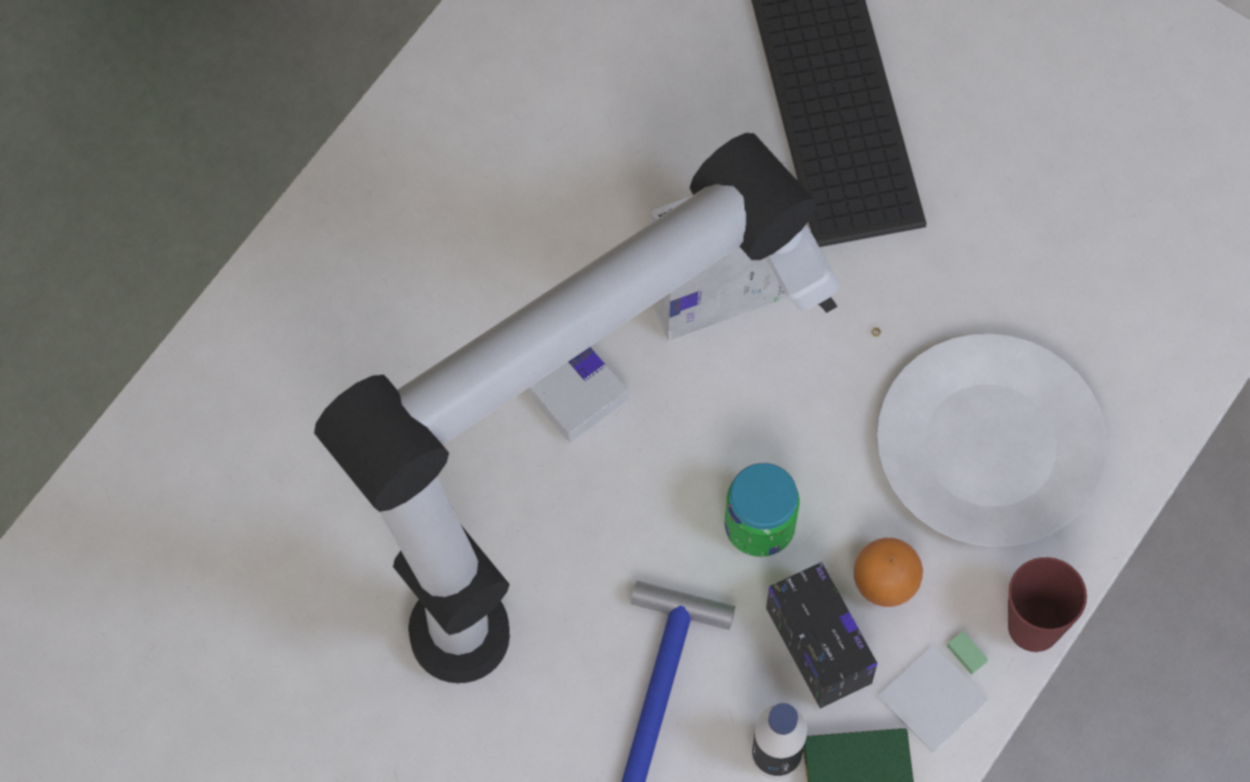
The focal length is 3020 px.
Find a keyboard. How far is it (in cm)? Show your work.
Position in the image: (839, 118)
Opposite edges: (784, 127), (892, 99)
Span in pixels = sqrt((892 - 784)^2 + (127 - 99)^2) = 112 px
Physical span: about 12.9 cm
Depth = focal length * physical span / span in pixels = 3020 * 12.9 / 112 = 347.8 cm
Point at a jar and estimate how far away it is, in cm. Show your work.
Position in the image: (762, 509)
Opposite edges: (725, 503), (797, 515)
Span in pixels = sqrt((797 - 725)^2 + (515 - 503)^2) = 73 px
Physical span: about 7.8 cm
Depth = focal length * physical span / span in pixels = 3020 * 7.8 / 73 = 322.7 cm
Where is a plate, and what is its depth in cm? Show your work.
Position in the image: (992, 440)
Opposite edges: (882, 408), (1103, 472)
Span in pixels = sqrt((1103 - 882)^2 + (472 - 408)^2) = 230 px
Physical span: about 25.0 cm
Depth = focal length * physical span / span in pixels = 3020 * 25.0 / 230 = 328.3 cm
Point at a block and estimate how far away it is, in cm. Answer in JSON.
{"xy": [967, 652], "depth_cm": 322.8}
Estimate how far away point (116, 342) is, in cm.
417.9
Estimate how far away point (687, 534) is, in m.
3.292
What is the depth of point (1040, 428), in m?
3.338
